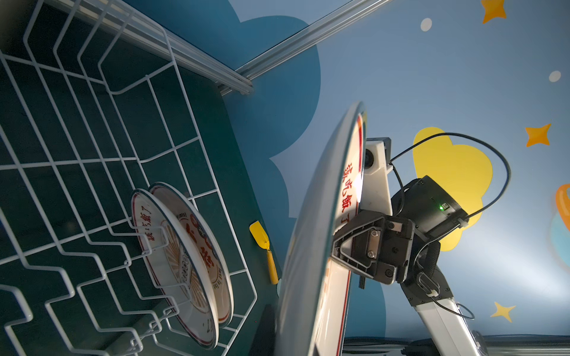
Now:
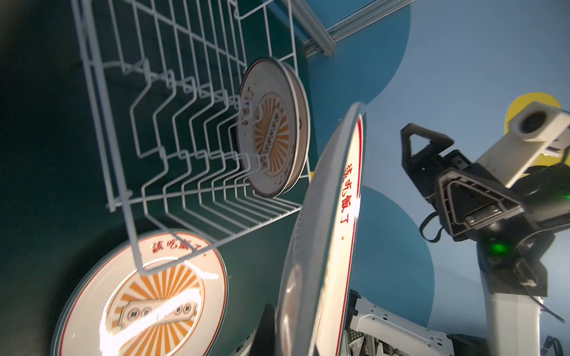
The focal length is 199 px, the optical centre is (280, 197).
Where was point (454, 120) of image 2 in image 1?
hidden
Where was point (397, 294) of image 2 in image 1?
[355, 313]
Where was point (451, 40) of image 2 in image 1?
[358, 80]
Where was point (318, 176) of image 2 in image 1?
moved
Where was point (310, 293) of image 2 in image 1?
moved
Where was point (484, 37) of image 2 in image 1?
[383, 77]
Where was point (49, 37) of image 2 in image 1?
out of view
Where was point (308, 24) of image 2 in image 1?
[215, 73]
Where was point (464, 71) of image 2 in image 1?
[373, 108]
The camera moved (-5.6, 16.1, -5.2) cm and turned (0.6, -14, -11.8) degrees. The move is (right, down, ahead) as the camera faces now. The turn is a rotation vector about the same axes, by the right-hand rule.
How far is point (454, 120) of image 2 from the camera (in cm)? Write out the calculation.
Same point in image 1: hidden, so can't triangulate
Estimated depth ≈ 57.6 cm
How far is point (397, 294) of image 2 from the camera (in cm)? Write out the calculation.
Same point in image 1: (355, 313)
Lens distortion: small, but non-square pixels can throw off triangulation
Estimated depth ≈ 73.5 cm
